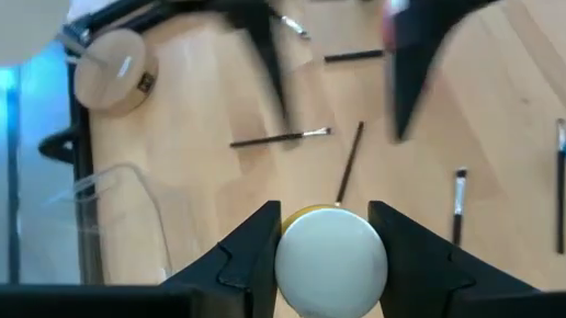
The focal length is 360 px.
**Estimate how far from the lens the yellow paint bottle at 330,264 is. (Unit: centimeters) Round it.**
It's 8cm away.

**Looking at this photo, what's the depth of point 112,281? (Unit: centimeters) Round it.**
The camera is 50cm from point 112,281.

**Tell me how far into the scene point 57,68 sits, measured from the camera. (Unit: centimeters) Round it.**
Close to 67cm.

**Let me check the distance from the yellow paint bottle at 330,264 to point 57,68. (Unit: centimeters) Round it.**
Looks like 75cm.

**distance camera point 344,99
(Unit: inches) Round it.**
About 18in from the camera.

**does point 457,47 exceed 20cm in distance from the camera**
Yep

